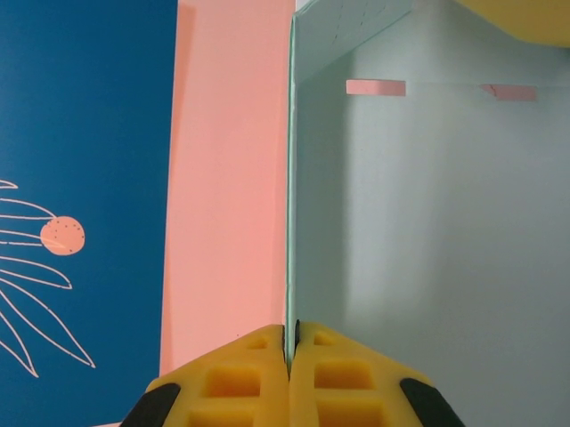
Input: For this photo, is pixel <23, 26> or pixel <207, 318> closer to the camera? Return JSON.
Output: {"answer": "pixel <23, 26>"}
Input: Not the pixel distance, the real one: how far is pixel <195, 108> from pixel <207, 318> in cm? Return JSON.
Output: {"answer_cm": 21.8}
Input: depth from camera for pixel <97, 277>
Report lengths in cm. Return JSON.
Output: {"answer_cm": 33.2}
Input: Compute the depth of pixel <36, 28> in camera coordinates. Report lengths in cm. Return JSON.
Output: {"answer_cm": 29.3}
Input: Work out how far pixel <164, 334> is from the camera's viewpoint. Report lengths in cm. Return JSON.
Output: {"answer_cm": 36.1}
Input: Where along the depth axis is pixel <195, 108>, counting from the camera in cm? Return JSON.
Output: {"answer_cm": 34.5}
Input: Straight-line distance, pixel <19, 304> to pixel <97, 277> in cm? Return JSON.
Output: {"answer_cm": 6.7}
